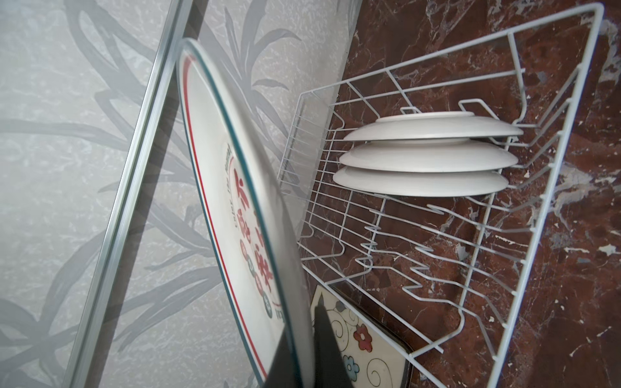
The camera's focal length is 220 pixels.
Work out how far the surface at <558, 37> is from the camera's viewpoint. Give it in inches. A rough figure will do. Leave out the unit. 11
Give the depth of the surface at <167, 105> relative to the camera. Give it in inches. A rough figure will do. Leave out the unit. 17
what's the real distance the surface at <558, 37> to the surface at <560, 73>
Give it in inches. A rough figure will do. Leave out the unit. 2
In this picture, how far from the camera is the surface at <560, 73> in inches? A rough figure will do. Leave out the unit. 11
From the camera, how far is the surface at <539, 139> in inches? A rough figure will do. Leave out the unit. 11
